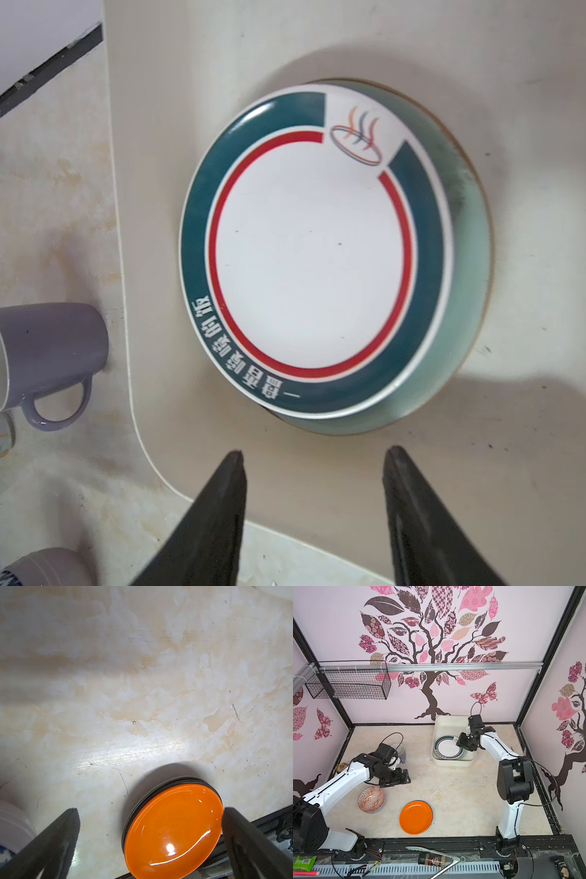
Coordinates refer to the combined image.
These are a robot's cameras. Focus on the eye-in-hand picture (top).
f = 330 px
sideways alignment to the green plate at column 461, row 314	0.08 m to the right
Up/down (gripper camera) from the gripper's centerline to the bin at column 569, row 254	up
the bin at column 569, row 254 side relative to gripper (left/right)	right
